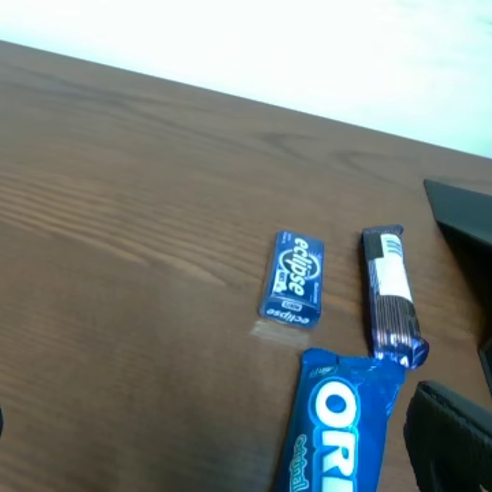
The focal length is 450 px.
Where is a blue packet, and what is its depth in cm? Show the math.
Position in the image: (350, 384)
Edges: (291, 416), (385, 437)
Span in pixels = √((385 − 291)² + (437 − 416)²) = 96 px
True span ≈ 4.6 cm
Depth = focal length × true span / span in pixels = 450 × 4.6 / 96 = 21.6 cm
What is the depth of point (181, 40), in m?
0.593
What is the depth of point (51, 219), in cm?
35.1
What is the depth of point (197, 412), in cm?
25.0
